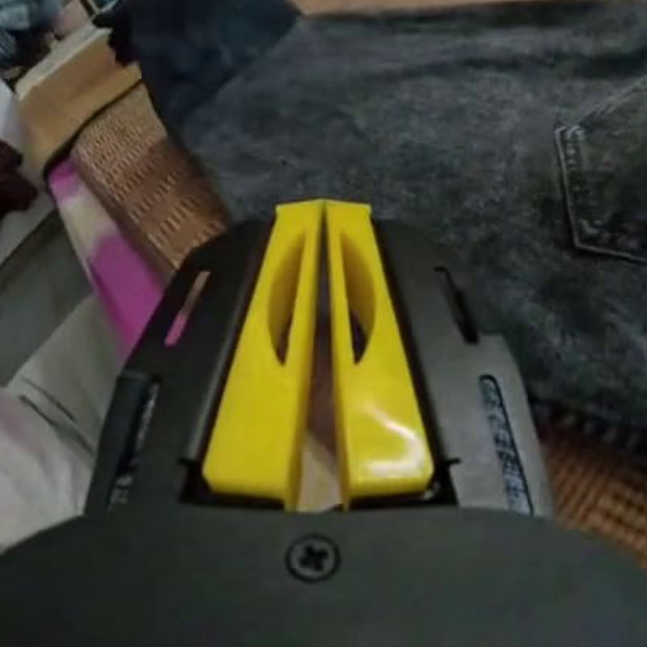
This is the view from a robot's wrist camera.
Question: From the camera, how far is the point at (396, 45)?
a: 53.1 cm
b: 24.8 cm
c: 16.9 cm
d: 36.3 cm
Answer: d

Question: Please tell me the depth of the point at (499, 126) as seen from the camera.
a: 10.0 cm
b: 16.3 cm
c: 43.1 cm
d: 26.5 cm
Answer: d

Question: Can you tell me which is farther away, the point at (527, 42) or the point at (454, 2)?
a: the point at (454, 2)
b: the point at (527, 42)
Answer: a

Question: Is the point at (517, 78) further away from the camera than the point at (108, 61)?
a: No
b: Yes
Answer: a

Question: Distance of the point at (396, 45) relative to the point at (108, 61)?
a: 91.0 cm
b: 43.9 cm
Answer: a

Question: please estimate depth for the point at (436, 37)
a: 19.7 cm
b: 34.2 cm
c: 11.3 cm
Answer: b

Question: Please compute the straight-line distance between the point at (436, 37) and the point at (454, 2).
a: 35.0 cm
b: 8.3 cm
c: 4.1 cm
d: 17.1 cm
Answer: b

Question: How far from the point at (499, 126) is the point at (517, 78)?
a: 11.9 cm
b: 54.9 cm
c: 5.5 cm
d: 25.5 cm
Answer: c

